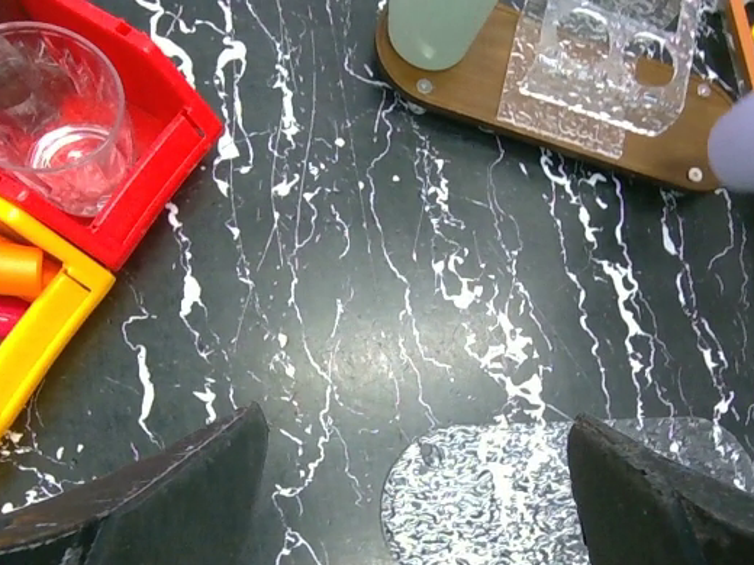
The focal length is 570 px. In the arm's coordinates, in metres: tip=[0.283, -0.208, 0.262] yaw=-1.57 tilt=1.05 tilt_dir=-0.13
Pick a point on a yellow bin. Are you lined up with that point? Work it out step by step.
Yellow bin: pixel (22, 358)
Where the gripper would land if lowered vertically: (341, 438)
Gap right in the picture ≈ -0.185 m
Gap up in the picture ≈ 0.043 m
Picture right, in the arm's axes = (cos(yaw), sin(yaw)) = (cos(-1.57), sin(-1.57)) = (0.001, -1.000)
Picture up, in the arm's axes = (-sin(yaw), cos(yaw)) = (1.000, 0.001)
Move = gap right * picture right + gap up * picture up = -0.185 * (0.001, -1.000) + 0.043 * (1.000, 0.001) = (0.043, 0.185) m
Target = tip + move = (0.283, -0.208) + (0.043, 0.185) = (0.326, -0.023) m
Distance to move = sqrt(0.043^2 + 0.185^2) = 0.190 m
Lined up (within 0.02 m)? 0.190 >= 0.02, so no
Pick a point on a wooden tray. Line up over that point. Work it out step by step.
Wooden tray: pixel (464, 93)
Where the gripper would land if lowered vertically: (341, 438)
Gap right in the picture ≈ 0.081 m
Gap up in the picture ≈ 0.249 m
Picture right, in the arm's axes = (cos(yaw), sin(yaw)) = (cos(-1.57), sin(-1.57)) = (0.001, -1.000)
Picture up, in the arm's axes = (-sin(yaw), cos(yaw)) = (1.000, 0.001)
Move = gap right * picture right + gap up * picture up = 0.081 * (0.001, -1.000) + 0.249 * (1.000, 0.001) = (0.249, -0.081) m
Target = tip + move = (0.283, -0.208) + (0.249, -0.081) = (0.532, -0.289) m
Distance to move = sqrt(0.249^2 + (-0.081)^2) = 0.262 m
Lined up before the move (within 0.02 m)? 0.262 >= 0.02, so no
